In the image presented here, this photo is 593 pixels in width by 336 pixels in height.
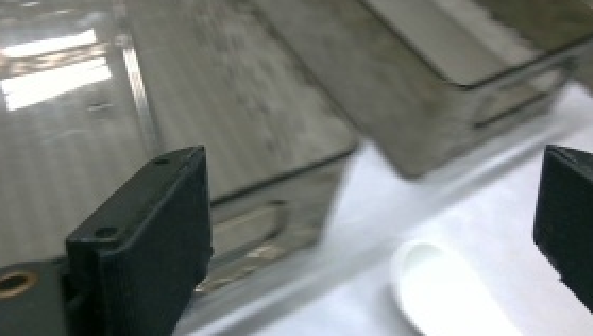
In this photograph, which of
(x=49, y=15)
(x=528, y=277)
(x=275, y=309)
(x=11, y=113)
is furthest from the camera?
(x=49, y=15)

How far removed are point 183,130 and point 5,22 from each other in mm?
144

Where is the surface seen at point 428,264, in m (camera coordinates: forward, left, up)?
(0.217, -0.063, -0.046)

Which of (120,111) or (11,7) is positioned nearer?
(120,111)

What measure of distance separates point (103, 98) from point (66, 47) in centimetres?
5.1

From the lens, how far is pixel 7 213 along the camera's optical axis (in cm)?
22.4

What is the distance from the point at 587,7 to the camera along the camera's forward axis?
271 mm

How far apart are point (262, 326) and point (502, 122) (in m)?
0.182

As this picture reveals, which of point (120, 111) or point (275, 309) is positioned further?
point (120, 111)

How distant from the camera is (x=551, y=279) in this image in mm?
235

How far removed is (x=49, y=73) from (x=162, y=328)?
25.0cm

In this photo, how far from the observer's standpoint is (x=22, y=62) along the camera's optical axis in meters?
0.282

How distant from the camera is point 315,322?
21.0 cm

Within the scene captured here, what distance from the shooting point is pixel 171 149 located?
25.6cm

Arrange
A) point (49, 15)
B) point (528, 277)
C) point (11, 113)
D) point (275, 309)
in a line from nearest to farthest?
1. point (275, 309)
2. point (528, 277)
3. point (11, 113)
4. point (49, 15)

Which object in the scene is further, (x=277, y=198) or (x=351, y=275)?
(x=351, y=275)

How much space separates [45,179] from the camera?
0.776 feet

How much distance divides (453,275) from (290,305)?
0.079m

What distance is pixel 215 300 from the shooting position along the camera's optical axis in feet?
0.690

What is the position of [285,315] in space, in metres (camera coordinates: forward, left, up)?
(0.210, 0.004, -0.065)

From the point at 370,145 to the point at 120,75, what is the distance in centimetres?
15.7

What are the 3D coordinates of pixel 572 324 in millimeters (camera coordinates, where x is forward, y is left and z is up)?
(222, -138, -78)

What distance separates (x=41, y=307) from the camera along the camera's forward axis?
6.0cm
